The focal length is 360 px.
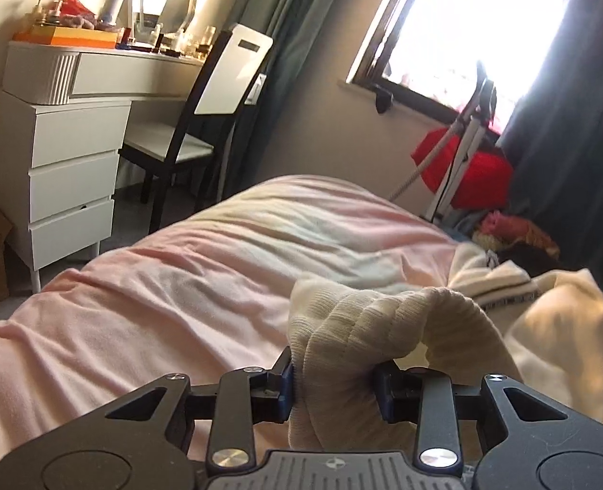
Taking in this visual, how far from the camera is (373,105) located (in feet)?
5.316

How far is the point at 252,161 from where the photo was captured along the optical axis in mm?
1867

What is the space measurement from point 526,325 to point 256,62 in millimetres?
1294

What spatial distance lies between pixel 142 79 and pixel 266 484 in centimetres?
116.3

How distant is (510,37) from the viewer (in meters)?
1.335

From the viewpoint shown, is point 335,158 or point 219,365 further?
point 335,158

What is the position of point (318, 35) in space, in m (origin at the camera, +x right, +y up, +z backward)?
(0.061, 1.093, -1.615)

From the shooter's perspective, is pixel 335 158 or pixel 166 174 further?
pixel 335 158

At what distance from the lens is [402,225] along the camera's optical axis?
0.586 metres

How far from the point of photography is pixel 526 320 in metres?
0.353

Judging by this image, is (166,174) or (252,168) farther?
(252,168)

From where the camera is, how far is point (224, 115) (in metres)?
1.331

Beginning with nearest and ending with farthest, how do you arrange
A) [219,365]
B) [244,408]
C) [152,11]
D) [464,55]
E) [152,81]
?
[244,408]
[219,365]
[152,81]
[152,11]
[464,55]

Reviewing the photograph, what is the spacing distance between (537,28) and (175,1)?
5.665 ft

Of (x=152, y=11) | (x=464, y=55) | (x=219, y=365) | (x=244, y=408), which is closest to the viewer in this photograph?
(x=244, y=408)

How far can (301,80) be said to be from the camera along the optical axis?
1.717 metres

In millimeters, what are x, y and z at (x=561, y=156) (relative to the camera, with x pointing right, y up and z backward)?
(1155, 425, -1253)

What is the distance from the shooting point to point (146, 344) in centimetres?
23.0

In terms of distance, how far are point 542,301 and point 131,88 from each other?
3.734ft

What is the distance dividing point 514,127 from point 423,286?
127.5cm

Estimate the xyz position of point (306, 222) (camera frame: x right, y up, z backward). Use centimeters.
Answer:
(0.7, 3.1, -48.9)

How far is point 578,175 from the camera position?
1252 mm

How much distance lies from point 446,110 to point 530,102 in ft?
1.400
